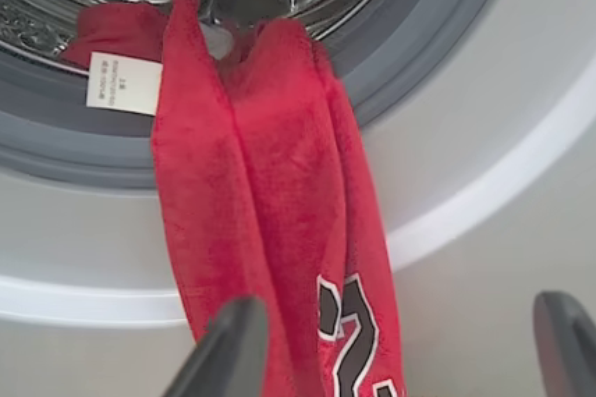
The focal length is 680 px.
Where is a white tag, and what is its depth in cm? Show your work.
Pixel: (123, 84)
Opposite edges: (88, 79), (159, 89)
Apparent size = √((159 − 88)² + (89 − 79)²) = 72 px
Physical size ≈ 3.1 cm
Distance = focal length × physical size ÷ apparent size = 680 × 3.1 ÷ 72 = 29.3 cm
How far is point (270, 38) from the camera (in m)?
0.32
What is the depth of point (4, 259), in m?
0.33
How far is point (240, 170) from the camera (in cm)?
29.9
